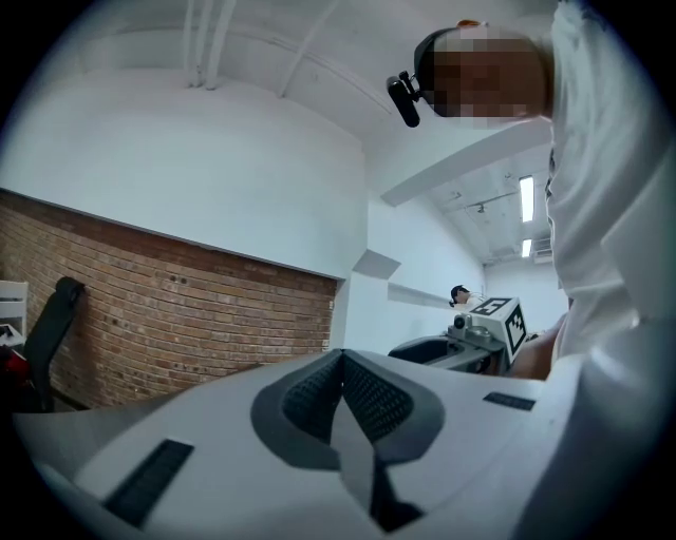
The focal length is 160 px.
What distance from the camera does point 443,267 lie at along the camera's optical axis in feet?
7.284

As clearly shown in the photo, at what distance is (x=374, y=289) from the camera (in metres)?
1.264

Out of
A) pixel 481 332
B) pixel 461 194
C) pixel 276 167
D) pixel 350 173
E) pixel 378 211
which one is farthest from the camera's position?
pixel 461 194

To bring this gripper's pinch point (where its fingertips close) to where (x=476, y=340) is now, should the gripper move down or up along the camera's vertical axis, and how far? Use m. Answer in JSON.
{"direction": "down", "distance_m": 0.040}

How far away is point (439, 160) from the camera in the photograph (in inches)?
30.83

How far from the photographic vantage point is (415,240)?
1837 mm

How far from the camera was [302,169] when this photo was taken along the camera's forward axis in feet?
3.584

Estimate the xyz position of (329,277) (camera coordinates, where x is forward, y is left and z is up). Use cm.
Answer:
(118.4, 7.8, -5.0)

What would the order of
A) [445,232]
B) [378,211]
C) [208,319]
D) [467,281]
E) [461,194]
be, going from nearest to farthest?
[208,319]
[378,211]
[461,194]
[445,232]
[467,281]

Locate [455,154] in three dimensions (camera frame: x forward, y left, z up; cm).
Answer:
(70.1, -70.0, 70.6)

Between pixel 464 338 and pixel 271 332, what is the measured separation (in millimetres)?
1055

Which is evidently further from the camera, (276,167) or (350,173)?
(350,173)

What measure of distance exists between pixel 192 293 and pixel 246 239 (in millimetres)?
463

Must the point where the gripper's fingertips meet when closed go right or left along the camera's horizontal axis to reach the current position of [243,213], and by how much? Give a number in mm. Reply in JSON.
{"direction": "left", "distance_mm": 583}

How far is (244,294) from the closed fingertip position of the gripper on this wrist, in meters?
1.009

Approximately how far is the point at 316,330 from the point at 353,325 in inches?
11.11

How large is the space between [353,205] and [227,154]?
1.041m

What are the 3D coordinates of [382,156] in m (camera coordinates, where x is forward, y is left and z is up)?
(1.269, -0.405, 1.075)

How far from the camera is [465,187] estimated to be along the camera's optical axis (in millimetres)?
1891

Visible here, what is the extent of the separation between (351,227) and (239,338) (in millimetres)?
1146

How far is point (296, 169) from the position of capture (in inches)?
41.82

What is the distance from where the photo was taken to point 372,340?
119.4 centimetres

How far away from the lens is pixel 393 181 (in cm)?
111.5

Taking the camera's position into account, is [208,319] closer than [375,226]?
Yes

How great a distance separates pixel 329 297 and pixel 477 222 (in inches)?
133.02

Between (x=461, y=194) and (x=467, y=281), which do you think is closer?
(x=461, y=194)

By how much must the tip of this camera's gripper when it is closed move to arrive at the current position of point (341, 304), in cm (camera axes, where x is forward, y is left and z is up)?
(106.6, -0.9, -19.5)
